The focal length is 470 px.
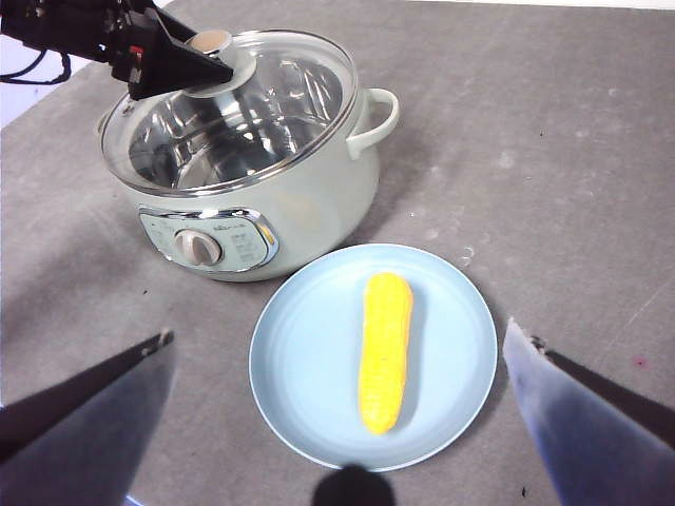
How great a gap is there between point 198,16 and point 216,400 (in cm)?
78.4

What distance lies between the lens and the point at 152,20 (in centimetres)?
34.8

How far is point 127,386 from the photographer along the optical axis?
0.102m

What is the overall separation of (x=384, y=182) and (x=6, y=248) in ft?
1.510

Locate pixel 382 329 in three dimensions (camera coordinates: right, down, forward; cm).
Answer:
(2.8, 6.1, 37.2)

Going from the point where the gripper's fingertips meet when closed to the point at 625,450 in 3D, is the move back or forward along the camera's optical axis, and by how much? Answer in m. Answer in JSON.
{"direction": "back", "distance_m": 0.046}

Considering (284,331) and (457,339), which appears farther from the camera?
(284,331)

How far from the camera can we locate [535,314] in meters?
0.397

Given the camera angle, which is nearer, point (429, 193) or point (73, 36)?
point (73, 36)

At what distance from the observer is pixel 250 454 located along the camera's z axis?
0.367 m

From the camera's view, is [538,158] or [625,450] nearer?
[625,450]

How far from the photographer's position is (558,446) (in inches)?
4.24

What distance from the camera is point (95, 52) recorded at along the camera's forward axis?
336mm

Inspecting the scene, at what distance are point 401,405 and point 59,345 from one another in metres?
0.342

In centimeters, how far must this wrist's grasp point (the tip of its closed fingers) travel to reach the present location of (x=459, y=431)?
23.5

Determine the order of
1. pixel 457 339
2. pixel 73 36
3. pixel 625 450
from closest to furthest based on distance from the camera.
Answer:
pixel 625 450 < pixel 73 36 < pixel 457 339

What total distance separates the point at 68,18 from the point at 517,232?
1.306ft

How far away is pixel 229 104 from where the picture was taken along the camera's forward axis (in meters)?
0.522

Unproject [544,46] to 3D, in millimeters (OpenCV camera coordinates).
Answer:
(262, -270, 631)

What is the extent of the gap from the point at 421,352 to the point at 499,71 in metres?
0.413

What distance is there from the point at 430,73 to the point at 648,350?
1.440 ft

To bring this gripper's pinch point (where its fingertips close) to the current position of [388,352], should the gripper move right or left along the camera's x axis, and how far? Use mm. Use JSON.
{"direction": "right", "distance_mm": 32}

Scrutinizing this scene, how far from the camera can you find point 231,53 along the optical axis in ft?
1.298

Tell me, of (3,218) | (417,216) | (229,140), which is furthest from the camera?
(3,218)

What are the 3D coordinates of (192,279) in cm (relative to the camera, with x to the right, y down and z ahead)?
(-15.8, 2.9, 49.1)

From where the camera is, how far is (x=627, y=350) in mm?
364

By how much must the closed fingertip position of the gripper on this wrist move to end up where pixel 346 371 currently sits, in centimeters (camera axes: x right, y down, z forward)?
(0.0, 7.3, 25.7)
